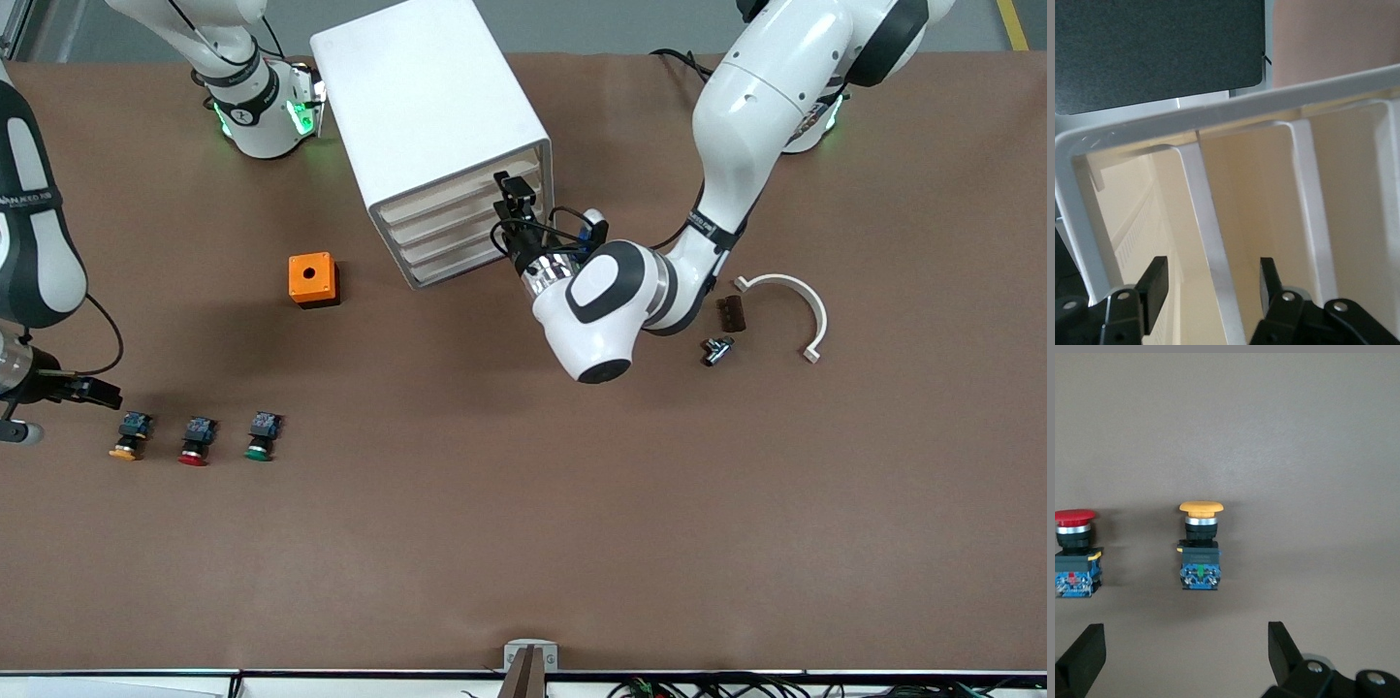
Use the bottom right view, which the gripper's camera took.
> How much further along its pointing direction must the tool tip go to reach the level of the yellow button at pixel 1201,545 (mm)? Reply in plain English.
Counting only the direction the gripper points, the yellow button at pixel 1201,545 is ahead of the jaw tips by 95 mm.
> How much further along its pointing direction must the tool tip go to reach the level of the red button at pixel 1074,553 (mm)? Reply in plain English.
Counting only the direction the gripper points, the red button at pixel 1074,553 is ahead of the jaw tips by 93 mm.
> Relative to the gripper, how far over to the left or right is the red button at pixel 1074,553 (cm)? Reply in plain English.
Centering the tool tip on the red button at pixel 1074,553 calls for a sideways translation of 10.7 cm to the left.
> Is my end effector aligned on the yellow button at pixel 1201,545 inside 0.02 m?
No.
